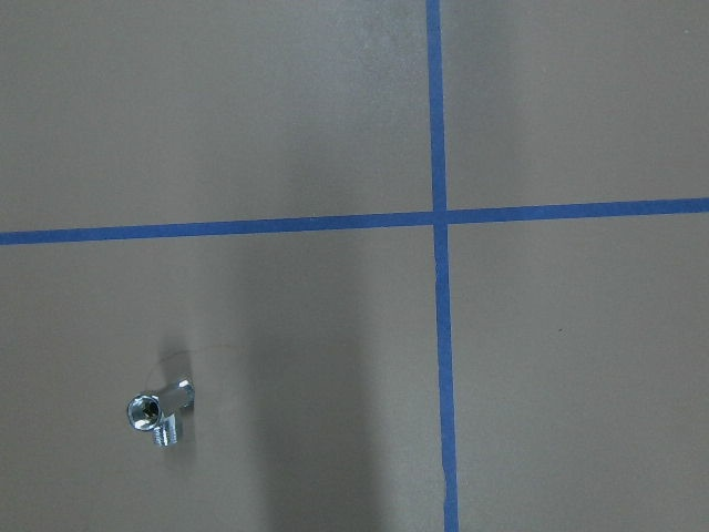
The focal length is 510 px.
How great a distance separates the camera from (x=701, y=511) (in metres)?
0.357

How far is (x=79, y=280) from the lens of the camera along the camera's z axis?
0.406 metres

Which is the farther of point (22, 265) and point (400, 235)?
point (22, 265)

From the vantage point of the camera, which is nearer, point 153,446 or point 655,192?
point 655,192

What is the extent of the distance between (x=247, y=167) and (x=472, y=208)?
173 millimetres

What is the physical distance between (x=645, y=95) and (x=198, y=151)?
0.332 meters

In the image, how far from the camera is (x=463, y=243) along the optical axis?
37.6 centimetres

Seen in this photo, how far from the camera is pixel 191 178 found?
39.7cm

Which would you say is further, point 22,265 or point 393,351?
point 22,265

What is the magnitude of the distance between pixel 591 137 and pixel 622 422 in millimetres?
205

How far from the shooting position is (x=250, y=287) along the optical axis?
1.284 feet

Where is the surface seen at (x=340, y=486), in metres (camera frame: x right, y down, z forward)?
(-0.010, 0.166, 0.382)

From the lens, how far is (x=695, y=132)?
0.360 metres

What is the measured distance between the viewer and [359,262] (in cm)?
38.3

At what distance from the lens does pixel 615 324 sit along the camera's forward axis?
14.35 inches

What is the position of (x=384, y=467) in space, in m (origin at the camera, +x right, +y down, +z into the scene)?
(0.022, 0.151, 0.379)

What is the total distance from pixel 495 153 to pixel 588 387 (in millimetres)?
181

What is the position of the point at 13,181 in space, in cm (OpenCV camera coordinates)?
(-27.6, -6.7, 41.2)

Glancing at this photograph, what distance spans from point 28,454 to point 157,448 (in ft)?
0.357

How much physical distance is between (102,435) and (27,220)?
18.2cm

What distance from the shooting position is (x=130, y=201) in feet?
1.319
